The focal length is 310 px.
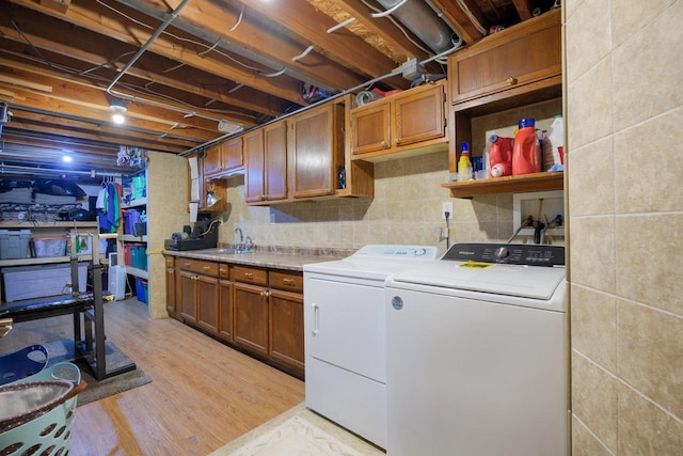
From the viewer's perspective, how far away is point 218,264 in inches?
122

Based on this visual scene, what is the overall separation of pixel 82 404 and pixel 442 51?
3355mm

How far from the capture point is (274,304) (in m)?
2.50

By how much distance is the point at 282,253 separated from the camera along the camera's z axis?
335 cm

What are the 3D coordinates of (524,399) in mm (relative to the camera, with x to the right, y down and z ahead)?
(650, 610, 1092)

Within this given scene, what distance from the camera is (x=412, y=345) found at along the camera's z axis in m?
1.39

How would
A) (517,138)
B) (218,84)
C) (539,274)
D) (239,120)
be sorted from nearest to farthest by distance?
(539,274), (517,138), (218,84), (239,120)

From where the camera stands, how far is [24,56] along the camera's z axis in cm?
190

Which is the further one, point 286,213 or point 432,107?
point 286,213

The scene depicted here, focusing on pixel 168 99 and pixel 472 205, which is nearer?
pixel 472 205

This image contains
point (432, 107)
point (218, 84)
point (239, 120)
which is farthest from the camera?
point (239, 120)

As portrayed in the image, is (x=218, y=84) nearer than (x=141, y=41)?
No

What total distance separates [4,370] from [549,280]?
2911mm

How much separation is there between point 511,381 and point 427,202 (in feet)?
4.49

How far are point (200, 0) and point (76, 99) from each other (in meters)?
1.73

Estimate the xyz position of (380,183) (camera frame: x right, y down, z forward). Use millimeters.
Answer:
(323, -371, 2547)

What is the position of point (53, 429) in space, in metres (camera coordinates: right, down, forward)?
(-1.06, 0.74, 1.13)

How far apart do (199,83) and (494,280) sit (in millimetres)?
2544

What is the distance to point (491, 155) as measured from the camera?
1710mm

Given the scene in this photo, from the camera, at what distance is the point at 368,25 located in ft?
5.40

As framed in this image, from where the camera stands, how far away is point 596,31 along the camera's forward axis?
792 mm

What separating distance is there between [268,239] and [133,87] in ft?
6.17

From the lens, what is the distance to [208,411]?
2.03 m
